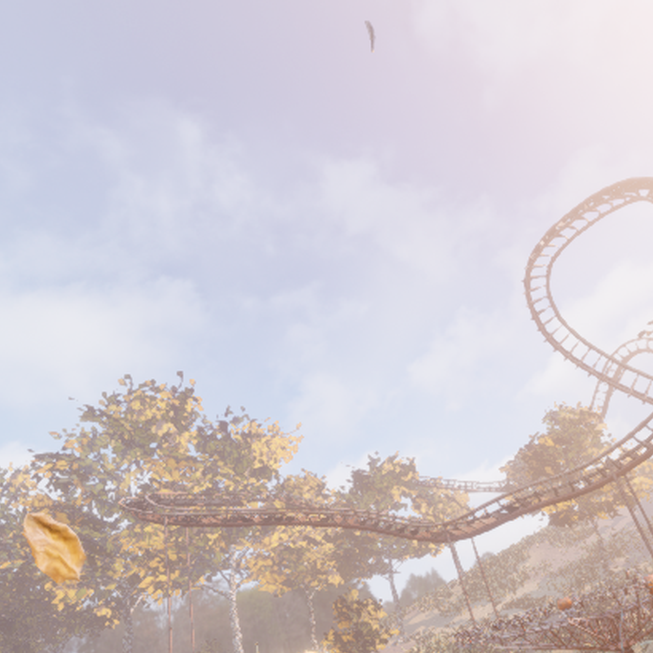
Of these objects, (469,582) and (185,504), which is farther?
(469,582)

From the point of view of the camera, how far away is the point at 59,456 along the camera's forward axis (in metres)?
65.8

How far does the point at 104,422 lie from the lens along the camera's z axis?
69.2 metres

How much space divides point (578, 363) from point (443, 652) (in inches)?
1124

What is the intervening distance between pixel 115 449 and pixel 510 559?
5445 cm

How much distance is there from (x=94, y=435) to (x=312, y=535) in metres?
31.8

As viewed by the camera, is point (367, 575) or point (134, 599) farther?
point (134, 599)

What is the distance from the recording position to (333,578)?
231 ft

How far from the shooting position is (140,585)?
6191 centimetres

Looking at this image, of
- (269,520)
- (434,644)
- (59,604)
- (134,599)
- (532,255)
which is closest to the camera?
(532,255)

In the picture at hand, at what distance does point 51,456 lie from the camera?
67.2 metres

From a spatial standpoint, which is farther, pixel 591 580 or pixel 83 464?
pixel 83 464

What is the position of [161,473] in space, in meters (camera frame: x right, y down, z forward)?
(-19.96, 18.54, 64.93)

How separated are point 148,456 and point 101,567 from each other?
1340cm

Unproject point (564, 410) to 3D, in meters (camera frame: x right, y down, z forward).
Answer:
(22.07, 7.87, 44.57)

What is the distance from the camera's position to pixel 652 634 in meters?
25.5

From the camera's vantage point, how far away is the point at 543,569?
55.5 metres

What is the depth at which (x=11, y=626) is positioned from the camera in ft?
184

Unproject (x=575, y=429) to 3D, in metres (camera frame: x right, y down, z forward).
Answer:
(22.42, 9.35, 43.08)

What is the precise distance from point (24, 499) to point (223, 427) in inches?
1321

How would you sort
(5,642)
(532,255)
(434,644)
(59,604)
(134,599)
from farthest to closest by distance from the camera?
1. (134,599)
2. (59,604)
3. (5,642)
4. (434,644)
5. (532,255)

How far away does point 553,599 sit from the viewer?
45879mm

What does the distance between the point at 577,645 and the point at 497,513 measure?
13.6m
